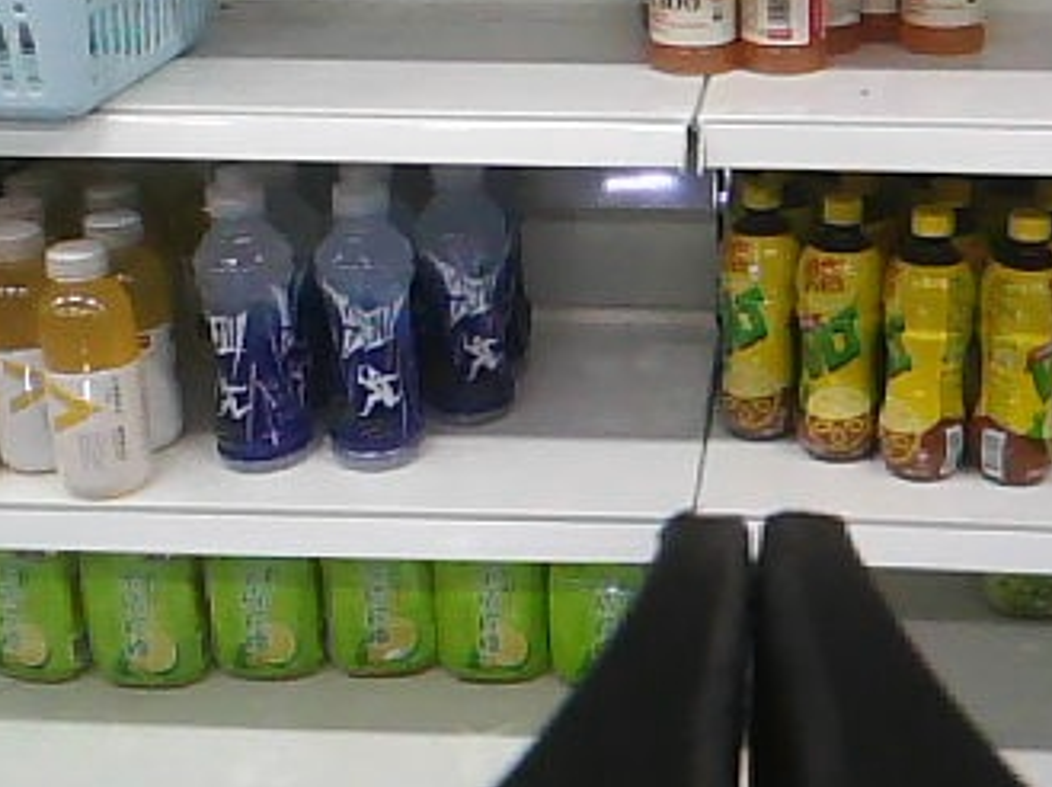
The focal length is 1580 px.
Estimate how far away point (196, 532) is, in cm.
114.4
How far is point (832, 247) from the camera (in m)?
1.157
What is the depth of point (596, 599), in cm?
130.4
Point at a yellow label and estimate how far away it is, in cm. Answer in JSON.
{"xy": [1024, 302], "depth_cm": 111.8}
